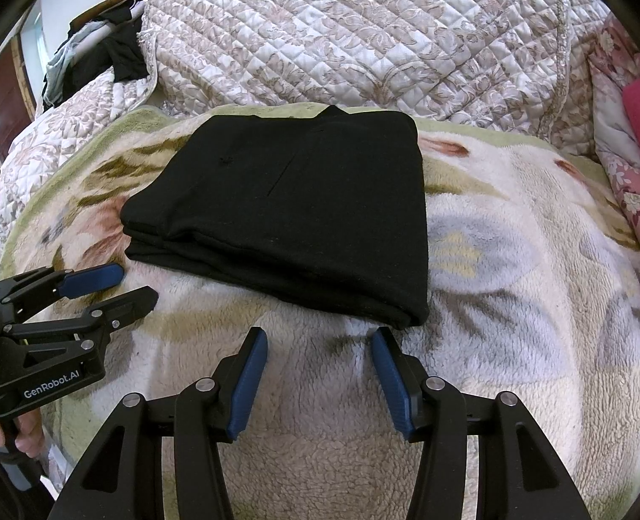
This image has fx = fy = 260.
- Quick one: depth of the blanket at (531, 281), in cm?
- about 12.4 centimetres
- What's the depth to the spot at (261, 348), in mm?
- about 104 millimetres
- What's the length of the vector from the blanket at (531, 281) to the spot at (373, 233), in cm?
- about 11.1 centimetres
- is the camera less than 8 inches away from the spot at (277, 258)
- yes
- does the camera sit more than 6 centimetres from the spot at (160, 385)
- yes
